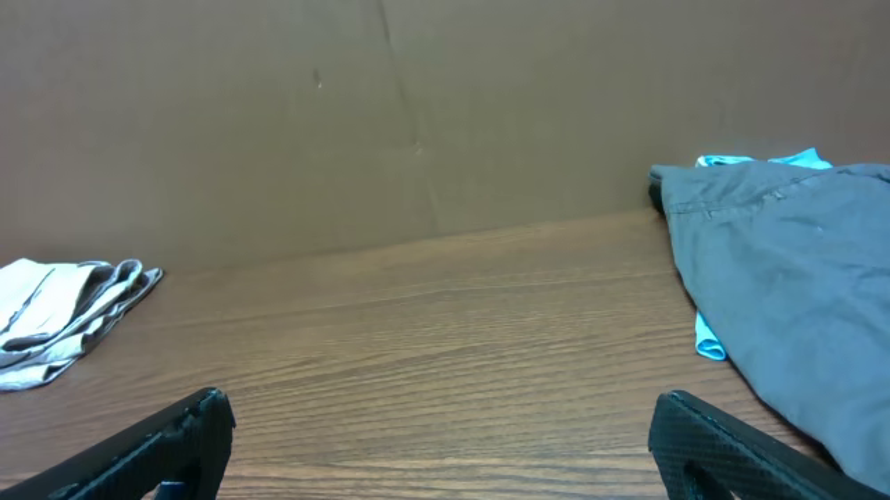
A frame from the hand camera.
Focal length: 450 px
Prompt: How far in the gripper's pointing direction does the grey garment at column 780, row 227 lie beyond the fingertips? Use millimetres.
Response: 302 mm

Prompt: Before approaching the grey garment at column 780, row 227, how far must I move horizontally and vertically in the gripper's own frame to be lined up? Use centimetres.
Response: right by 30.2 cm and down by 7.7 cm

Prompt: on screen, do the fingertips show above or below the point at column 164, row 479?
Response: above

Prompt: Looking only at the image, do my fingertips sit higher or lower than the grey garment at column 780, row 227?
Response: lower

